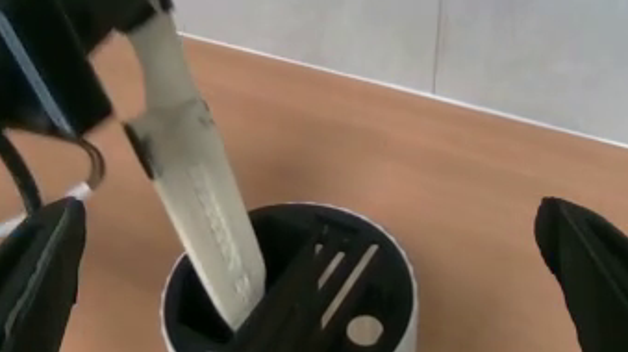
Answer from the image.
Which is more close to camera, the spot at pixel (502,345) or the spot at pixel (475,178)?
The spot at pixel (502,345) is the nearer one.

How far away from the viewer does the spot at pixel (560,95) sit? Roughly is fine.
Roughly 71 centimetres.

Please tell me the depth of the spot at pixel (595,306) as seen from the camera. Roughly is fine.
The camera is 11 centimetres from the spot at pixel (595,306).

